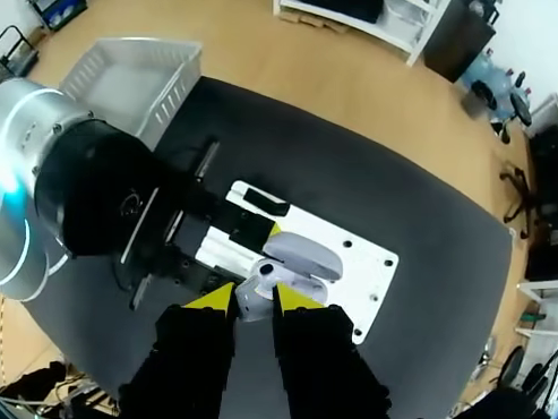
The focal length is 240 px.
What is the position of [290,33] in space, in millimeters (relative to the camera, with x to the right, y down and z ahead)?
(108, -1294, 1422)

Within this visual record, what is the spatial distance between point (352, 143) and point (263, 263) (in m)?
0.336

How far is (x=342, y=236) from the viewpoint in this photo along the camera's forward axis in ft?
1.193

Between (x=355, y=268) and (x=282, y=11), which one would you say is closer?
(x=355, y=268)

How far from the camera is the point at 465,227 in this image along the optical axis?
0.386m

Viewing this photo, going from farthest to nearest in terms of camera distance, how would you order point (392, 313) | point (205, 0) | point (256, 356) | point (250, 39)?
1. point (205, 0)
2. point (250, 39)
3. point (392, 313)
4. point (256, 356)

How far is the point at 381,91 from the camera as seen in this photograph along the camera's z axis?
4.434 ft

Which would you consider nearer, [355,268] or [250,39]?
[355,268]

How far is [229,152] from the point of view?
388 millimetres

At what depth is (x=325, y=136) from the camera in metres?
0.406

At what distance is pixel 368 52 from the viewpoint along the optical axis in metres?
1.430

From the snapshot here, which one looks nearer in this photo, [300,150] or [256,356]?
[256,356]

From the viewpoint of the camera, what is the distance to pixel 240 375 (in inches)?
12.32

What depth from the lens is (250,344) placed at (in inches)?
12.82

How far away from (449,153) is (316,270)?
1.674 metres

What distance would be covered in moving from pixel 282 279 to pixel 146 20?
249.7cm

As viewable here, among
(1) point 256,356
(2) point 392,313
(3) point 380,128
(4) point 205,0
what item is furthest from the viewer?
(4) point 205,0

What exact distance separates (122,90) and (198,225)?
37.8 cm

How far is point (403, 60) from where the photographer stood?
1.447m

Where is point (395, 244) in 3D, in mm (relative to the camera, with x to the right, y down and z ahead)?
(199, 60, 372)

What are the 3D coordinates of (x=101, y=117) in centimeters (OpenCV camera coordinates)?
(-38.9, -20.2, 39.3)

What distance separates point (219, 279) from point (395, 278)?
32.4cm

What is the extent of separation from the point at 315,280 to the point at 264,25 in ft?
6.358
